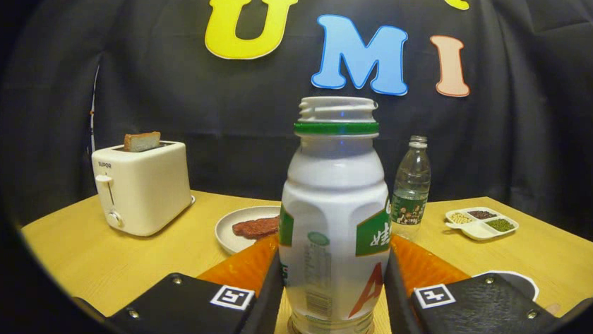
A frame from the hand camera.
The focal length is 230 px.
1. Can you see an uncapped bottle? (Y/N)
Y.
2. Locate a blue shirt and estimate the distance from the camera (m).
Not in the image.
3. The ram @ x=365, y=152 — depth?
Not found.
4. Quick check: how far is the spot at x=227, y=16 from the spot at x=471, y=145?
About 1.099 m.
